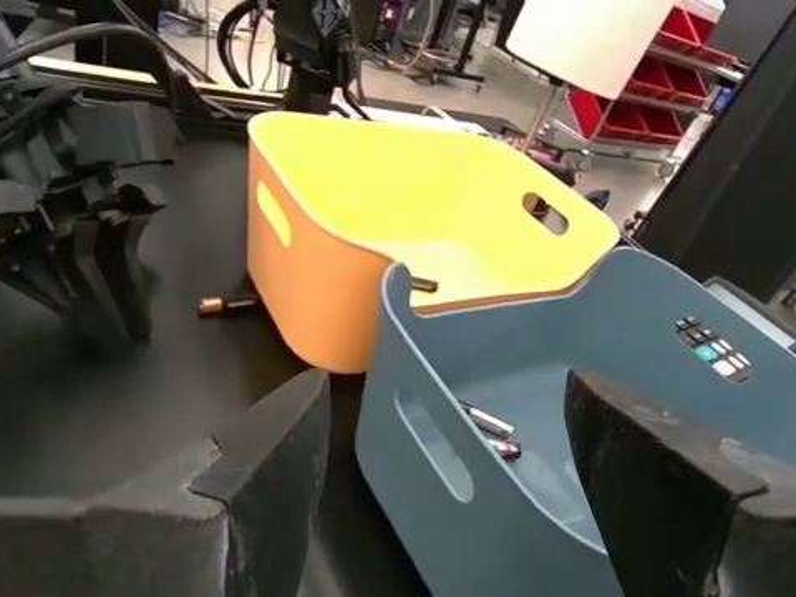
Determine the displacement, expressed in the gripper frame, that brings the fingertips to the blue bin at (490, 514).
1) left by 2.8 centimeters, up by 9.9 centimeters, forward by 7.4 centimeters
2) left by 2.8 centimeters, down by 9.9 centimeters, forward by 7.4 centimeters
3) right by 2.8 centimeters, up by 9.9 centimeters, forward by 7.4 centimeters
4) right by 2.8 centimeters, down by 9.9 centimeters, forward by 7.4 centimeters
4
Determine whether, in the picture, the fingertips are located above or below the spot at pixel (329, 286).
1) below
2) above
1
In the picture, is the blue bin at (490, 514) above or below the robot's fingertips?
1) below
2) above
1
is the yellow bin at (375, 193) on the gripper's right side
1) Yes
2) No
2
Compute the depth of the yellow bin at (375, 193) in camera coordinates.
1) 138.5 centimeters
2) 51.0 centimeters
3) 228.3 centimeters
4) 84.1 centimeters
2
